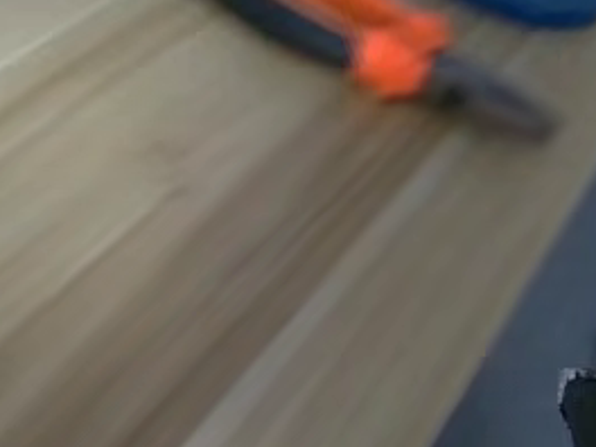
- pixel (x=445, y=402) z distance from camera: 26.5 centimeters
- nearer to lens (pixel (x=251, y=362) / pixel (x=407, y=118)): pixel (x=251, y=362)
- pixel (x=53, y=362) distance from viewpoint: 23.6 centimeters
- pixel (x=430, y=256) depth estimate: 30.5 centimeters
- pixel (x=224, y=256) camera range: 28.0 centimeters
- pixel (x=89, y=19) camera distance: 34.5 centimeters
